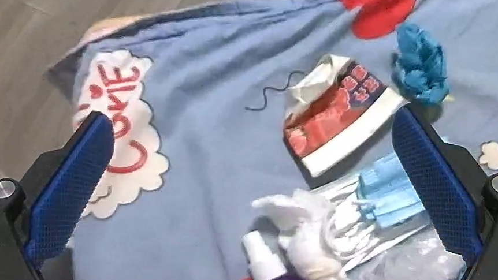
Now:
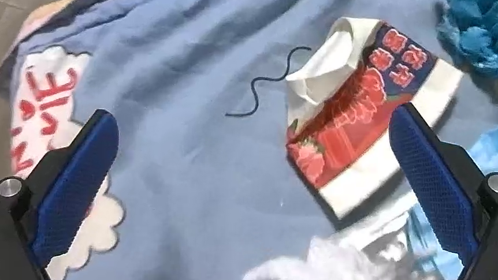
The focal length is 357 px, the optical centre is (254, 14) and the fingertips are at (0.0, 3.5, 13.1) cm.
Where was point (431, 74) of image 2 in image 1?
[380, 96]
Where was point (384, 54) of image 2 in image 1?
[351, 80]
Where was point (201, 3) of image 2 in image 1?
[235, 34]
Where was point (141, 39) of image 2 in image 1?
[193, 52]
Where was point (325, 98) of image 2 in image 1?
[311, 100]
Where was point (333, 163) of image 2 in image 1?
[312, 143]
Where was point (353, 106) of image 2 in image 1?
[328, 109]
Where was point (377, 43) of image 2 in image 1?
[347, 73]
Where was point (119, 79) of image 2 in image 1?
[175, 77]
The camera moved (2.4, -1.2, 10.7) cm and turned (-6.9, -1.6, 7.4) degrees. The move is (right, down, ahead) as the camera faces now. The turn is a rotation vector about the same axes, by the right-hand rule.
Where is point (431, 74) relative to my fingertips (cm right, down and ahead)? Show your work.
Match in image 1: (380, 96)
Lens distortion: significant, but it mostly cancels in the depth
With the camera's turn undone = (380, 96) rotated by (6.9, 1.6, -7.4) degrees = (396, 35)
Disparity in y = 35 − 74 = -39 px
Pixels from centre = 35 − 14 = 21 px
Depth = (focal length × move down − pixels from centre × move ahead) ÷ disparity = (357 × (-1.2) − 21 × 10.7) ÷ (-39) = (-428.4 − 224.7) ÷ (-39) = -653.1 ÷ (-39) = 16.7 cm
Right of the camera ≈ 9.1 cm
Down from the camera ≈ 3.1 cm
Offset = (right, down, depth) − fingertips = (9.1, 3.1, 16.7) − (0.0, 3.5, 13.1) = (9.1, -0.4, 3.6) cm
Between the fingers? no
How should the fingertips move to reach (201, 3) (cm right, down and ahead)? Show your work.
Match in image 1: (235, 34)
Lens distortion: small
With the camera's turn undone = (235, 34) rotated by (6.9, 1.6, -7.4) degrees = (245, -7)
Disparity in x = 245 − 201 = 44 px
Pixels from centre = 245 − 254 = -9 px
Depth = (focal length × move right − pixels from centre × move ahead) ÷ disparity = (357 × 2.4 − (-9) × 10.7) ÷ 44 = (856.8 − (-96.3)) ÷ 44 = 953.1 ÷ 44 = 21.7 cm
Right of the camera = (x − centre x) × depth ÷ focal length = (201 − 254) × 21.7 ÷ 357 = -3.2 cm
Down from the camera = (y − centre y) × depth ÷ focal length = (3 − 14) × 21.7 ÷ 357 = -0.7 cm
Offset = (right, down, depth) − fingertips = (-3.2, -0.7, 21.7) − (0.0, 3.5, 13.1) = (-3.2, -4.2, 8.6) cm
Between the fingers? no
